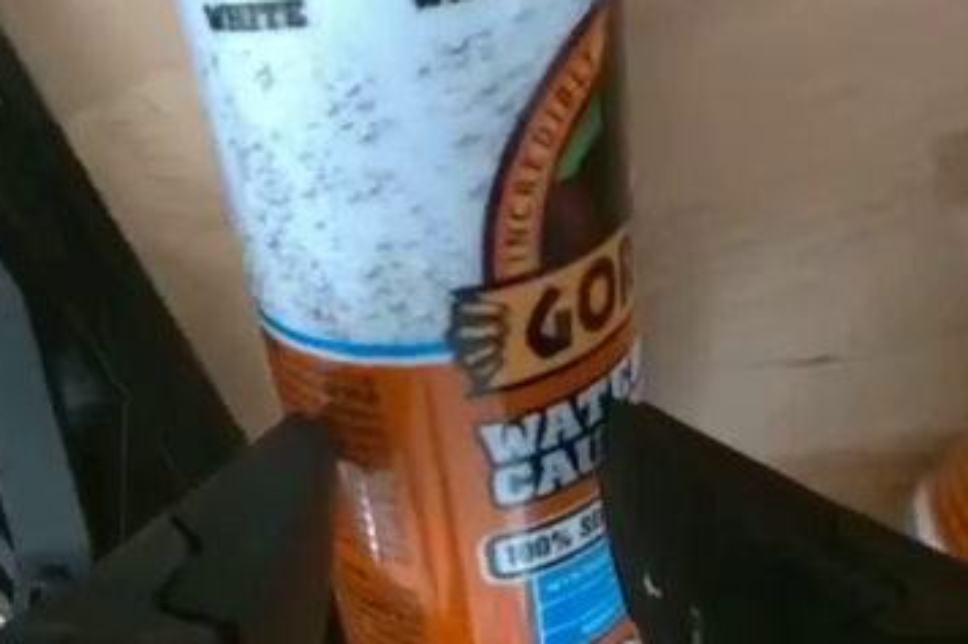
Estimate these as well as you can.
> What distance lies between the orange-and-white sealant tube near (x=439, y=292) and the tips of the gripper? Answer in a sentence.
The gap from the gripper tips to the orange-and-white sealant tube near (x=439, y=292) is around 19 mm.
